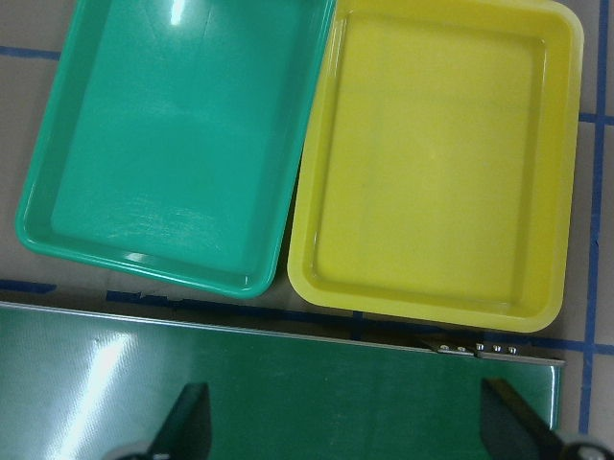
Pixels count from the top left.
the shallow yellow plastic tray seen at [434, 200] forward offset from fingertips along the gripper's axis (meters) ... 0.299
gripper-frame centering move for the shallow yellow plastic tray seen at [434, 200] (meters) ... 0.113 to the right, then 0.055 up
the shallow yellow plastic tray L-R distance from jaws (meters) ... 0.113 to the right
